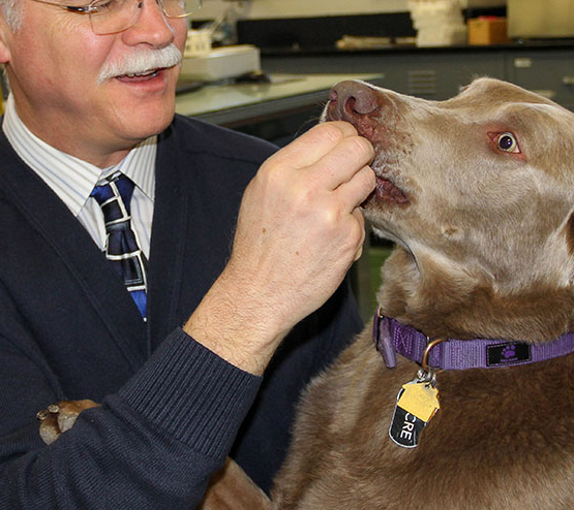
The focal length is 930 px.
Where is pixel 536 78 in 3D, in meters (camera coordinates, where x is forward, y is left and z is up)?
(4.79, -1.29, 0.91)

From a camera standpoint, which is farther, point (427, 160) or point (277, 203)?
point (427, 160)

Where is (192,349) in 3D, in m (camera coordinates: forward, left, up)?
(0.98, 0.10, -0.10)

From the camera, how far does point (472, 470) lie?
1199 millimetres

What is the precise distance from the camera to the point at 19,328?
1.21 metres

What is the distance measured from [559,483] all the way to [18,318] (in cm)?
73

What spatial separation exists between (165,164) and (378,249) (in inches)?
145

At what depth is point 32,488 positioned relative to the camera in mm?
1021

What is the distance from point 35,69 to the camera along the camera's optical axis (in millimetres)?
1345

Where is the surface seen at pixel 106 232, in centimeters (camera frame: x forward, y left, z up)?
(139, 27, 3)

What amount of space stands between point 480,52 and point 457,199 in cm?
379

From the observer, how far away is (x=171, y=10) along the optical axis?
54.9 inches

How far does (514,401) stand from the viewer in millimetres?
1245

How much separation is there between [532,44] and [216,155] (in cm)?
364

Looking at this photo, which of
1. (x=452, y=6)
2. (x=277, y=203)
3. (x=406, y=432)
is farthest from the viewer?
(x=452, y=6)

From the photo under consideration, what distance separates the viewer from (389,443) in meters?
1.28

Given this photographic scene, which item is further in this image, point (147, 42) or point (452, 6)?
point (452, 6)

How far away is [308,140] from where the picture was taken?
3.39ft

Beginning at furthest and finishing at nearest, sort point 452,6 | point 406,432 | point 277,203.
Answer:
point 452,6, point 406,432, point 277,203

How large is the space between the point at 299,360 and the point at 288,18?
4.85 metres

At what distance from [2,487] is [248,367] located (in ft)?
1.04

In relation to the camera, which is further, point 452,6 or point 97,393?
point 452,6

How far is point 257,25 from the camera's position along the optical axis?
20.1 feet
